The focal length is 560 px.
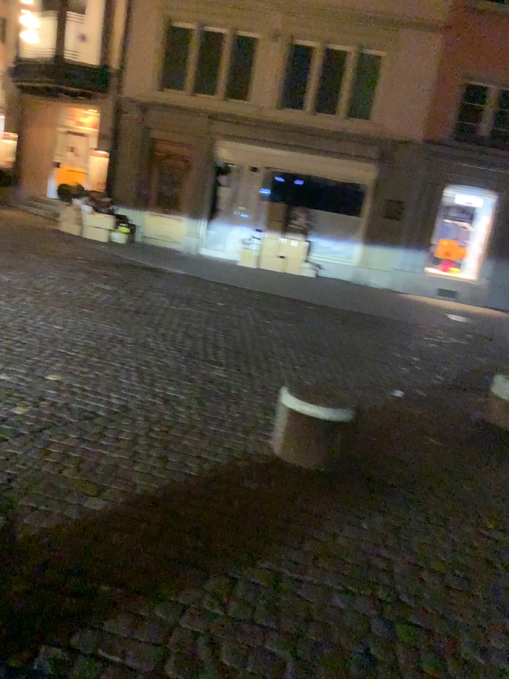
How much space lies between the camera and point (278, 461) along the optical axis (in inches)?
129

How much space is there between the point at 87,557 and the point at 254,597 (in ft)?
2.12

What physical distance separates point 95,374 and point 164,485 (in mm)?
1655

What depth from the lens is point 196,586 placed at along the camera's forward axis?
6.75 feet

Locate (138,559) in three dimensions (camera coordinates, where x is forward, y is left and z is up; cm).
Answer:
(216, 44, -87)

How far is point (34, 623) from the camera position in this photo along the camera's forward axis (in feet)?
5.68

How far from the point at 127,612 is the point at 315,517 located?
1.10 m

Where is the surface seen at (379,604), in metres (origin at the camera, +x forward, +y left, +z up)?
(2.14, -0.48, -1.04)

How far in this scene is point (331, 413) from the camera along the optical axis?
3170mm

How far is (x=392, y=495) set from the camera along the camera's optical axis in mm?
3049

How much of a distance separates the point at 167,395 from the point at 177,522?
65.7 inches

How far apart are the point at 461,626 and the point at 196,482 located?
4.44 feet

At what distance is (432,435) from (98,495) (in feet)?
8.56

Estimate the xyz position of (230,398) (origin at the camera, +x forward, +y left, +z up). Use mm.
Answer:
(4238, 173, -496)

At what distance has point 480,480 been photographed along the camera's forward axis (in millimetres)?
3451

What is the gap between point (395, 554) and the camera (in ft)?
8.16

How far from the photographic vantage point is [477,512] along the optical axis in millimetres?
3020

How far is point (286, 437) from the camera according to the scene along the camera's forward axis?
129 inches
